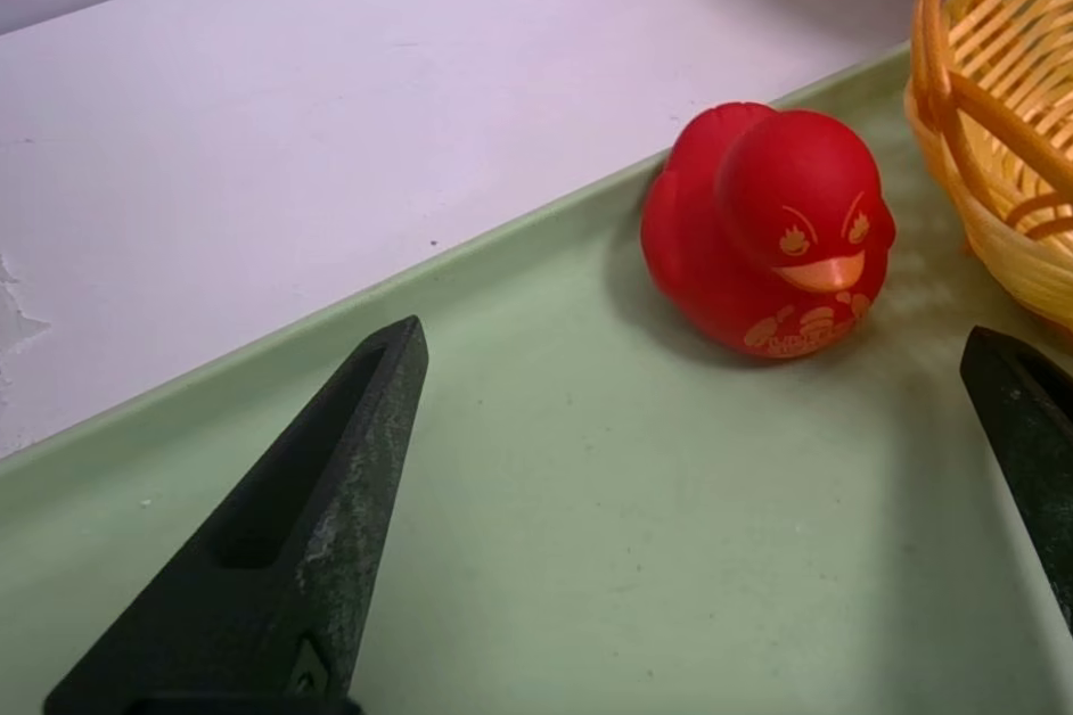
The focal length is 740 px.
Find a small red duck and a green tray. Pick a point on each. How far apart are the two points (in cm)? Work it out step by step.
Small red duck: pixel (766, 216), depth: about 11.0 cm
Green tray: pixel (710, 560), depth: about 12.0 cm
Gap in the image plane: about 5.5 cm
Depth gap = 12.0 - 11.0 = 1.0 cm
Total distance = sqrt(gap in the image plane^2 + depth gap^2) = sqrt(5.5^2 + 1.0^2) = 5.6 cm
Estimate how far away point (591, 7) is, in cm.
20.7
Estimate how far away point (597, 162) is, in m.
0.17
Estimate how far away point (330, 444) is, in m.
0.09
